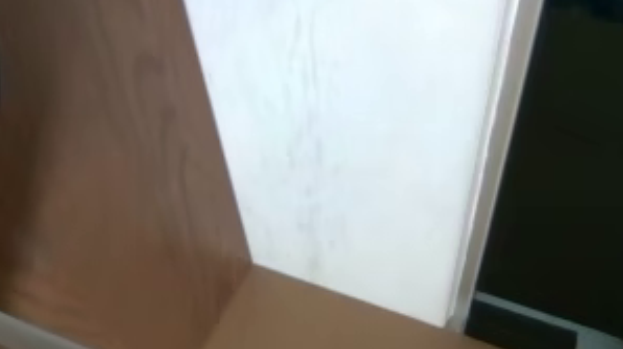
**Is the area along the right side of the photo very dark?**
Yes, it's nearly black.

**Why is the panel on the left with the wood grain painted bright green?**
The wood-grain panel on the left is actually brown, not green.

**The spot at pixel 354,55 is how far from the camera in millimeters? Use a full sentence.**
The spot at pixel 354,55 has a depth from the camera of 728 millimeters.

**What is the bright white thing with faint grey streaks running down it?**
It looks like a flat white panel with some faint grey marks on its surface.

